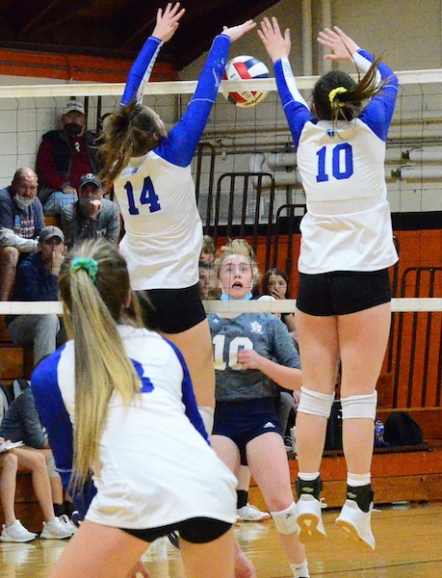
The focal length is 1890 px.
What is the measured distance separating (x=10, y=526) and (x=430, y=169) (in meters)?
8.71

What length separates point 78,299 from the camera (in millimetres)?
5036

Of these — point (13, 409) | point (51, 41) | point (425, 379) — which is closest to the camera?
point (13, 409)

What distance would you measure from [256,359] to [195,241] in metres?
0.78

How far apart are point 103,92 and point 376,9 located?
1141 cm

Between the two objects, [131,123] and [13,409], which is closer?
[131,123]

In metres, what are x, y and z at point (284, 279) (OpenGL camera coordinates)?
(0.49, 0.07, -14.51)

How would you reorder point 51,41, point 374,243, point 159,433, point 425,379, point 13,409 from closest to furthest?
point 159,433 < point 374,243 < point 13,409 < point 425,379 < point 51,41

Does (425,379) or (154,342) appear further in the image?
(425,379)

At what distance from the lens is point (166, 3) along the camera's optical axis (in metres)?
20.8

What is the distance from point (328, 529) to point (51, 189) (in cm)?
677

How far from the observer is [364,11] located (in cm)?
2030

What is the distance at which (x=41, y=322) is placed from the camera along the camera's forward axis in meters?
14.5

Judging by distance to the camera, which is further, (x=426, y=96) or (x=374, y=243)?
(x=426, y=96)

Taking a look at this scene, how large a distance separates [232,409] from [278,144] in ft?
39.1

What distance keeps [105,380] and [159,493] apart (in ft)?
1.09

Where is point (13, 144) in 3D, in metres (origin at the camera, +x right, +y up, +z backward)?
(-2.23, 1.55, -20.32)

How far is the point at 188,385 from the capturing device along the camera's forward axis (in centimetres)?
521

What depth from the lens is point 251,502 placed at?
45.2 ft

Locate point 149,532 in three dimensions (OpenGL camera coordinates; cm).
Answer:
(-18, -61, -479)

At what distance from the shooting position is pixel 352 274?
7525 millimetres

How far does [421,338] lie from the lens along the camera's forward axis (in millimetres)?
18681

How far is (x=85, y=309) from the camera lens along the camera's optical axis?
16.4 feet
